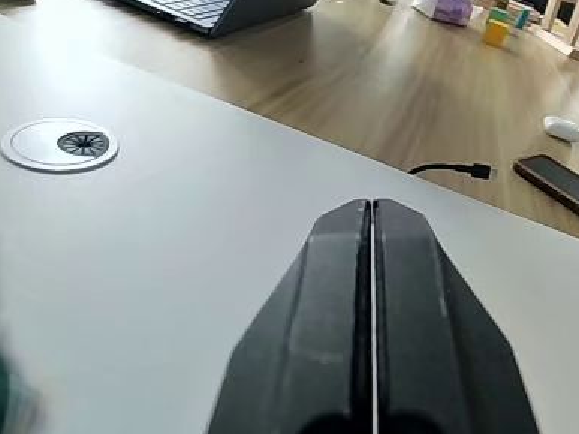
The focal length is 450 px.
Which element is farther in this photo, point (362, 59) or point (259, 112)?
point (362, 59)

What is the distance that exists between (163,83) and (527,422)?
0.409 meters

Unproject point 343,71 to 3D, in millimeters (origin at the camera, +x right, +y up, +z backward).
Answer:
(70, 190, -581)

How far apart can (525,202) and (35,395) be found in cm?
40.2

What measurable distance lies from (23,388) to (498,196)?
380 millimetres

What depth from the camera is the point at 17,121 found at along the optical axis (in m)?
0.323

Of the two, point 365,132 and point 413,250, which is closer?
point 413,250

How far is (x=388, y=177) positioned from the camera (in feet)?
1.230

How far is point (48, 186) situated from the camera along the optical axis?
28.0 centimetres

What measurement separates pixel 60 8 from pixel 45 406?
1.495ft

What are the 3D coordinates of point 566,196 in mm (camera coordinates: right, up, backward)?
(280, 20, -425)

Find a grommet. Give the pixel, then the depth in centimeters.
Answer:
[59,142], 31.4 centimeters

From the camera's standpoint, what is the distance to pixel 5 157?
291 mm

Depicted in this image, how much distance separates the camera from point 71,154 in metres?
0.306

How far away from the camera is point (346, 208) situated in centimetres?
9.0

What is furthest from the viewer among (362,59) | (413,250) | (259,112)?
(362,59)

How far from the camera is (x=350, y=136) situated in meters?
0.432

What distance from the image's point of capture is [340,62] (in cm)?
60.8
